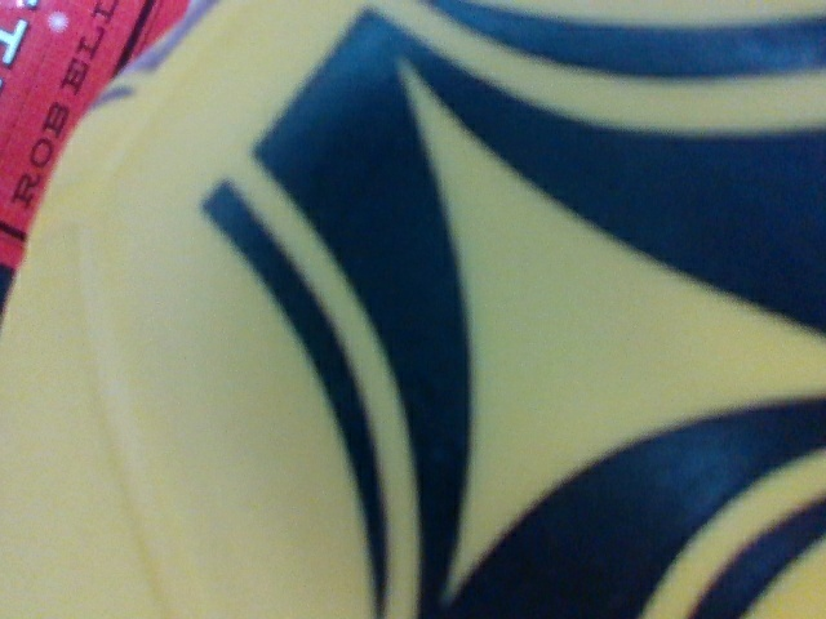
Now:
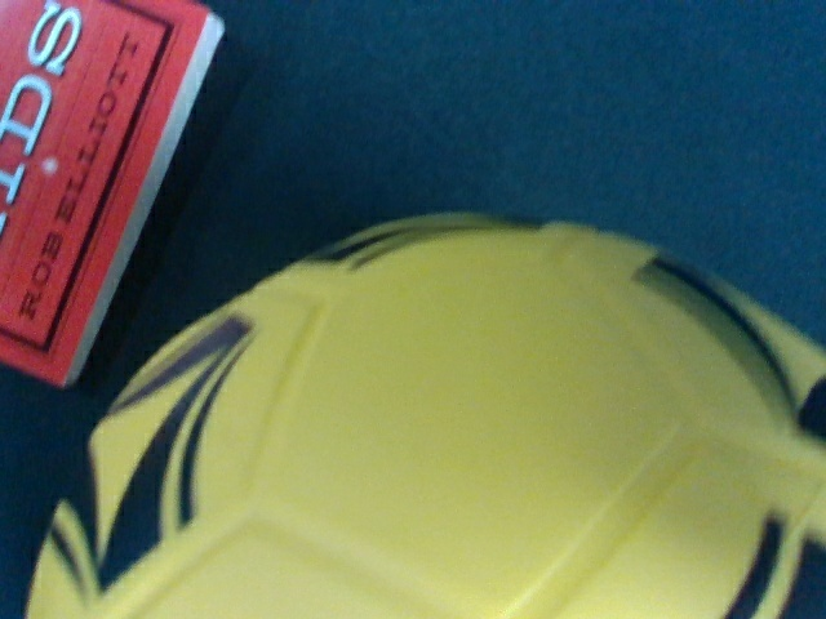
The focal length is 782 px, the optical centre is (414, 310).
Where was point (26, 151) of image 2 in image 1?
[28, 4]
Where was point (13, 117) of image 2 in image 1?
out of view
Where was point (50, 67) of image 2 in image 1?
out of view
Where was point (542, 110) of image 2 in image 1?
out of view
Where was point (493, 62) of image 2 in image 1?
out of view
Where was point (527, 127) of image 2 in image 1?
out of view
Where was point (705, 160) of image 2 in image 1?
out of view
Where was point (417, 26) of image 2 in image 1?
out of view
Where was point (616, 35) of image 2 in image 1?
out of view
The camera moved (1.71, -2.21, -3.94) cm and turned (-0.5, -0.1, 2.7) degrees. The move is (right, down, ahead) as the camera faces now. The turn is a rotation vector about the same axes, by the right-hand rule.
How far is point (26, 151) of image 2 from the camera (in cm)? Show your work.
Match in image 1: (28, 4)
Lens distortion: small
With the camera's turn undone = (28, 4) rotated by (0.5, 0.1, -2.7) degrees = (14, 15)
Disparity in y = 15 - 151 = -136 px
Pixels from centre = 15 - 310 = -295 px
Depth = (focal length * move down - pixels from centre * move ahead) / disparity = (782 * (-2.21) - (-295) * (-3.94)) / (-136) = (-1728.22 - 1162.3) / (-136) = -2890.52 / (-136) = 21.3 cm
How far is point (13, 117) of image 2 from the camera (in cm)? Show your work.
Match in image 1: out of view, so can't triangulate
Depth: about 20.8 cm
